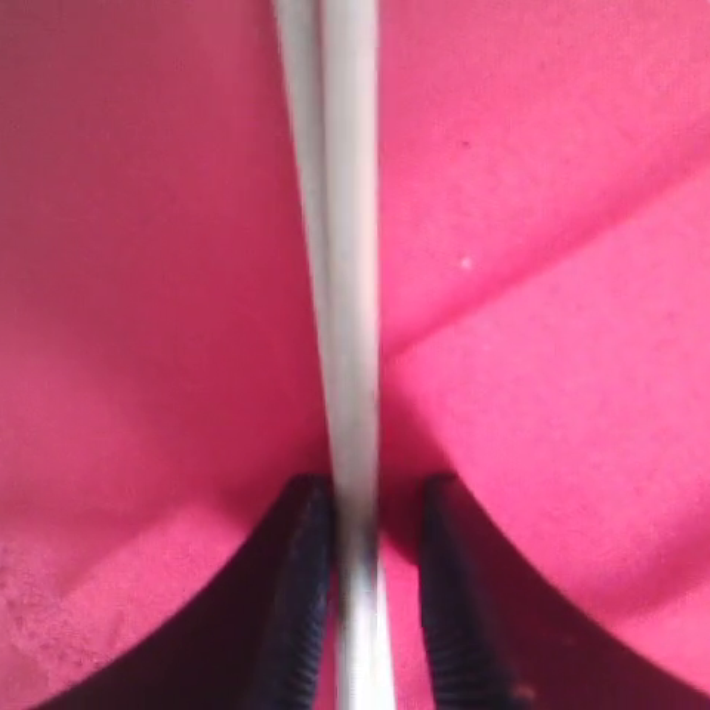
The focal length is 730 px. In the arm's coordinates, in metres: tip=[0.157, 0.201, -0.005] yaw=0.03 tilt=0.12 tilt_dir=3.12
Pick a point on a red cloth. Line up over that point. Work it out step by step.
Red cloth: at (616, 178)
Going straight down, the gripper lands at: (380, 530)
Offset right in the picture ≈ 0.031 m
Offset up in the picture ≈ 0.057 m
Picture right, in the arm's axes = (cos(yaw), sin(yaw)) = (cos(0.03), sin(0.03)) = (1.000, 0.030)
Picture up, in the arm's axes = (-sin(yaw), cos(yaw)) = (-0.030, 1.000)
Move = offset right * picture right + offset up * picture up = 0.031 * (1.000, 0.030) + 0.057 * (-0.030, 1.000) = (0.029, 0.058) m
New position = tip + move = (0.157, 0.201) + (0.029, 0.058) = (0.186, 0.259) m
Length of the move = sqrt(0.029^2 + 0.058^2) = 0.065 m
Lined up before the move (within 0.02 m)? 0.065 >= 0.02, so no
